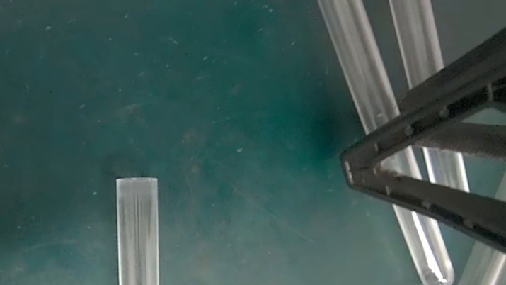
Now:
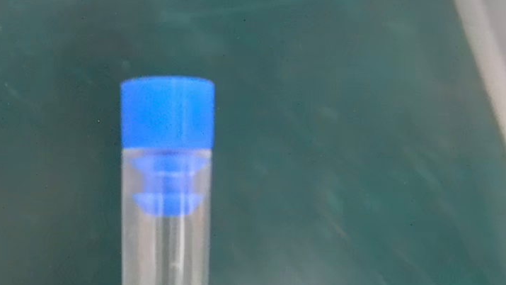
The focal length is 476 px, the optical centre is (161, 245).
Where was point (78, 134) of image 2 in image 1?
[218, 8]
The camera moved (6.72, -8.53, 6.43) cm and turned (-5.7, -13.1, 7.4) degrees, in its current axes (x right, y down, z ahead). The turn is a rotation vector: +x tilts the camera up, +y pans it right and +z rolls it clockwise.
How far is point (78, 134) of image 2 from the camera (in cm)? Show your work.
Same point in image 1: (218, 8)
Lens distortion: small, but non-square pixels can throw off triangulation
Depth ≈ 10.1 cm
